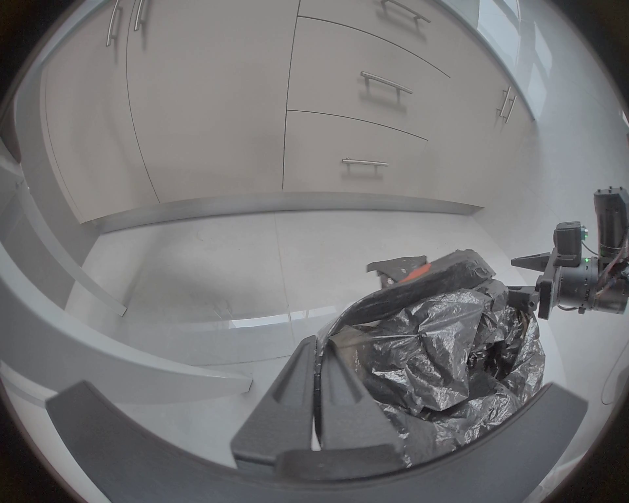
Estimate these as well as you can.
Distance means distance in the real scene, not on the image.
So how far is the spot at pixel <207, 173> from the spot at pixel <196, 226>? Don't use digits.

twenty-one centimetres

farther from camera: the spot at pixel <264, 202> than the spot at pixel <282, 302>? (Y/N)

Y

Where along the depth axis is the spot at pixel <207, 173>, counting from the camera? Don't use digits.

thirty-eight centimetres

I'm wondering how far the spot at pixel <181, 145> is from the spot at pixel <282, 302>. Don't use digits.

forty-five centimetres

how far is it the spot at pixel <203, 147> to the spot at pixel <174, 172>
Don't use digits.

eleven centimetres

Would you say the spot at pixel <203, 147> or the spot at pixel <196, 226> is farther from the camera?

the spot at pixel <196, 226>

